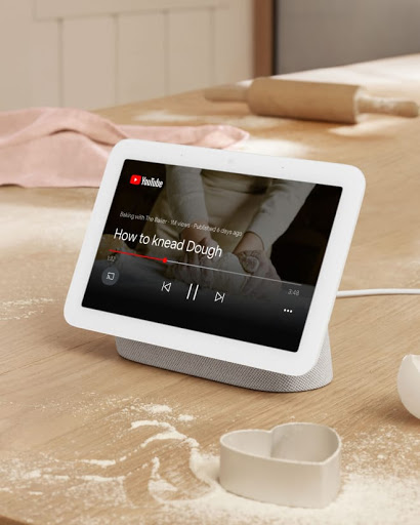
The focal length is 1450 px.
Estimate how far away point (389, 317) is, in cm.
108.7
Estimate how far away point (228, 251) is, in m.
0.957
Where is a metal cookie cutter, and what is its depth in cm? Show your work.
Pixel: (283, 465)
Endpoints: (220, 461), (339, 467)
Apparent size = √((339 - 220)² + (467 - 461)²) = 119 px
Physical size ≈ 6.6 cm
Depth = focal length · physical size / apparent size = 1450 · 6.6 / 119 = 80.4 cm
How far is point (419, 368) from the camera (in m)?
0.884
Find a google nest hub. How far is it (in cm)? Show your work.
Pixel: (218, 263)
Endpoints: (81, 250), (341, 273)
Apparent size = √((341 - 81)² + (273 - 250)²) = 261 px
Physical size ≈ 17.4 cm
Depth = focal length · physical size / apparent size = 1450 · 17.4 / 261 = 96.7 cm
